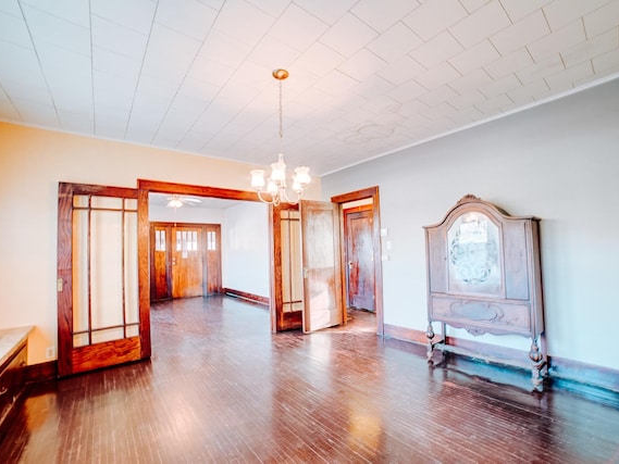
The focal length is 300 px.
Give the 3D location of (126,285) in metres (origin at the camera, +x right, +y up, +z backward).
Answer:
(-2.41, -0.71, -4.07)

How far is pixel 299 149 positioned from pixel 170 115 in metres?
1.81

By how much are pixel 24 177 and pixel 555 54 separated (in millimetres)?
5534

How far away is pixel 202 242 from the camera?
983 cm

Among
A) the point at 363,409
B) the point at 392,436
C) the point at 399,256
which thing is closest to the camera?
the point at 392,436

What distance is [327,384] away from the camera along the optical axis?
3.16 metres

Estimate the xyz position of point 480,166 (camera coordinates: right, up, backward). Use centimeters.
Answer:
(219, 84, -369)

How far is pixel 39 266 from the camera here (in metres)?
3.62

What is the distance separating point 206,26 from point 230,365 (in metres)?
3.57

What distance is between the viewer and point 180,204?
24.2 ft

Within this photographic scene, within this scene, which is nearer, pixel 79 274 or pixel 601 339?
pixel 601 339

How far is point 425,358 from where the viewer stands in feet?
12.5

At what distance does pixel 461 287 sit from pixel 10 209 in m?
5.24

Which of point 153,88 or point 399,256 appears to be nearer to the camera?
point 153,88

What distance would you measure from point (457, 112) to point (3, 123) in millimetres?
5182

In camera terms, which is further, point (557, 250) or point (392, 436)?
point (557, 250)

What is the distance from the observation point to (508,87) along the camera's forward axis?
287 centimetres

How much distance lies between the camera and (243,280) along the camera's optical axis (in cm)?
893

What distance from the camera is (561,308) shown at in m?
3.01

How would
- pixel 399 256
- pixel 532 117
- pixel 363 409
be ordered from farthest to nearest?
pixel 399 256 > pixel 532 117 > pixel 363 409

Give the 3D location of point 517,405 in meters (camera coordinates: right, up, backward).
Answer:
(1.86, -1.55, -2.55)

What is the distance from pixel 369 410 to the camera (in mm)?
2603

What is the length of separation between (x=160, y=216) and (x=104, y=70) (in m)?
7.20
